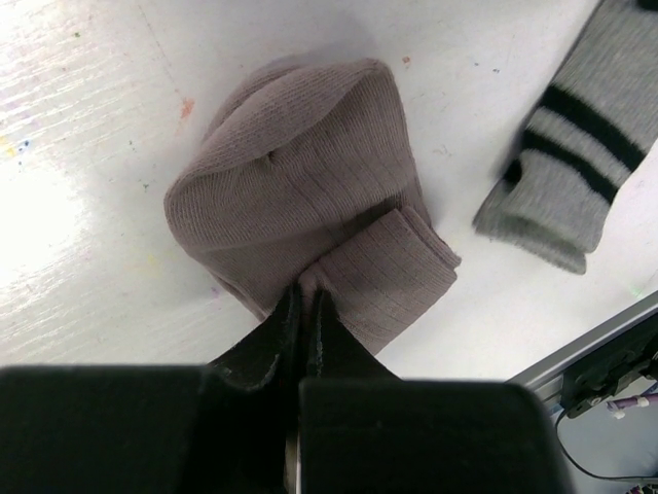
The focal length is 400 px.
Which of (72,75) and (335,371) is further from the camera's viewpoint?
(72,75)

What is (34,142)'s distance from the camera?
107 mm

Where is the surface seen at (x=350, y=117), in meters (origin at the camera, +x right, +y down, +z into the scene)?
(0.007, -0.040, 0.122)

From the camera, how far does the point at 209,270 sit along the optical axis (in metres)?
0.14

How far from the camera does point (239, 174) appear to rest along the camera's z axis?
119 mm

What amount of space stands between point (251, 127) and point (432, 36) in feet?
0.24

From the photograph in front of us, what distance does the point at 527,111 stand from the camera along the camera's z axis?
0.540ft

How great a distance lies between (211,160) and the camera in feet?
0.34

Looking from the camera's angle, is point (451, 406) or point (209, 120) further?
point (209, 120)

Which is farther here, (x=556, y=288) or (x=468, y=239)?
(x=556, y=288)

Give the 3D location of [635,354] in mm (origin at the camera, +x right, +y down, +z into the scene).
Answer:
(243, 83, 314)

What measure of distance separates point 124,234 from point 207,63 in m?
0.06

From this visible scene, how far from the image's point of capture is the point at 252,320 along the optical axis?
0.17 meters

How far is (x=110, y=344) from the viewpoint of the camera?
0.484 ft

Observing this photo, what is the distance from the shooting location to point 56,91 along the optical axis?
10.3 cm

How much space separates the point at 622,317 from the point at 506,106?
23.2 cm

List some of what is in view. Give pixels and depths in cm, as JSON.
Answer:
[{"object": "bunched taupe sock", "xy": [309, 197], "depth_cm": 13.2}]

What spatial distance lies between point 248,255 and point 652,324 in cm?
33.0
